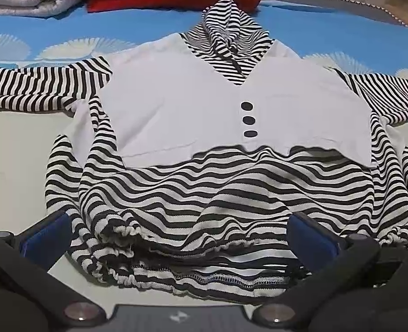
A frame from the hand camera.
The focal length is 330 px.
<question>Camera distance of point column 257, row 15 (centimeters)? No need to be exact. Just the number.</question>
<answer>103</answer>
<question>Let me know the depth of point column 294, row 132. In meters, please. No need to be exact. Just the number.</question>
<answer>0.50</answer>
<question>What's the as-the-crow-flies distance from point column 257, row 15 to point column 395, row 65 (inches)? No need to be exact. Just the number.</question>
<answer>19</answer>
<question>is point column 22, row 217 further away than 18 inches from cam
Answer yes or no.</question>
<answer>no</answer>
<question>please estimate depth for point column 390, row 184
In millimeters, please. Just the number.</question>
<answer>394</answer>
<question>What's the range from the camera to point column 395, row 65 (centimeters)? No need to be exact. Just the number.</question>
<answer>81</answer>
